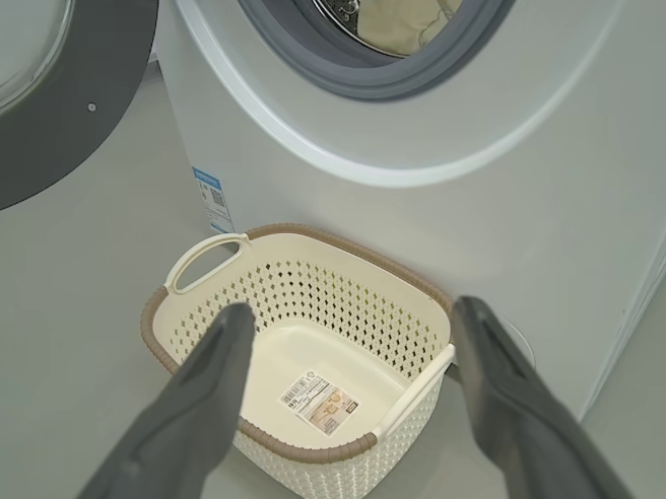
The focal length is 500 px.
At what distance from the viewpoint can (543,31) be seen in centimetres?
31.7

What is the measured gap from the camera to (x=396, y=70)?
1.356 ft

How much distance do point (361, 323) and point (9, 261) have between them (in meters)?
0.60

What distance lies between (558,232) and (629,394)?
28.9cm

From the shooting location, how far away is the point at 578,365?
0.43 m

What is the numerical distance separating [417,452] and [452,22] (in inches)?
15.69

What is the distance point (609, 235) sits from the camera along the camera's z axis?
13.56 inches

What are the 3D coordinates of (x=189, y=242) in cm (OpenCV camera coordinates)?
(-22.8, -1.1, 81.7)

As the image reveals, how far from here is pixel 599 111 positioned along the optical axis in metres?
0.30

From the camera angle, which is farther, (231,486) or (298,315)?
(298,315)

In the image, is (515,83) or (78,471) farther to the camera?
(78,471)

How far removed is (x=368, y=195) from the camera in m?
0.50

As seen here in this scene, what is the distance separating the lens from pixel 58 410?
0.59 meters

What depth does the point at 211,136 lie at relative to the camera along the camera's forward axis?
25.12 inches

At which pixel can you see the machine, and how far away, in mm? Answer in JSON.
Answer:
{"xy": [518, 169], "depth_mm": 366}

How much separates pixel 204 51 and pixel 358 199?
23.6 centimetres

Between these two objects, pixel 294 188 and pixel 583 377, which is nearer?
pixel 583 377

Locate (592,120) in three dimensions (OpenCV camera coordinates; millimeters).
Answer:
(164, -82, 309)
